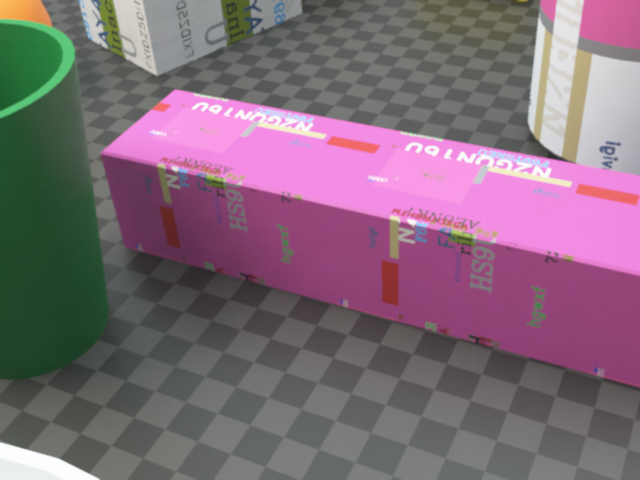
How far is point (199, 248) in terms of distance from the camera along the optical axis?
0.280 m

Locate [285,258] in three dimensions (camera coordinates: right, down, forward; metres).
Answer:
(-0.011, 0.006, 0.265)

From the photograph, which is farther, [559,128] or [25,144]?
[559,128]

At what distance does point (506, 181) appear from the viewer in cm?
24.6

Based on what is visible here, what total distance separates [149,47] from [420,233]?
210mm

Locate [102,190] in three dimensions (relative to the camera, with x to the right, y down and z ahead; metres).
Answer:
(-0.085, -0.019, 0.328)

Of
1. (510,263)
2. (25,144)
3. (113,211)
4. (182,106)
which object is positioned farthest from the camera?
(113,211)

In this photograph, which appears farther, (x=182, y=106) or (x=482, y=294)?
(x=182, y=106)

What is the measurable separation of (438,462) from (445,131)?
16.5cm

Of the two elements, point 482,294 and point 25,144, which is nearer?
point 25,144

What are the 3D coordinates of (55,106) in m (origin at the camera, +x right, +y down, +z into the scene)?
(-0.065, -0.033, 0.208)

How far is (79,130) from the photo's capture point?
22.4 centimetres

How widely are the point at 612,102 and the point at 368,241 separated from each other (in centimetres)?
11.0

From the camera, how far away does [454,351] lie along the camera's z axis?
0.820ft

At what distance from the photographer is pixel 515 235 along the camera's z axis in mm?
226

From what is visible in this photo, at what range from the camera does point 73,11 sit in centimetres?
46.9

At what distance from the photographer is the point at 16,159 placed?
0.667ft

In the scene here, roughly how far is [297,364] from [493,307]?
6.0 cm

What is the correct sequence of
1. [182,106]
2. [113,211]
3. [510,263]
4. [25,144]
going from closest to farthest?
[25,144], [510,263], [182,106], [113,211]

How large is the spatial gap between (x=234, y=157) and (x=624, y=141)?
140 millimetres

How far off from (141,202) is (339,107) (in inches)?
4.74

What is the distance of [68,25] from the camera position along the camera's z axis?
454mm

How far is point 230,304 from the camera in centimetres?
27.2
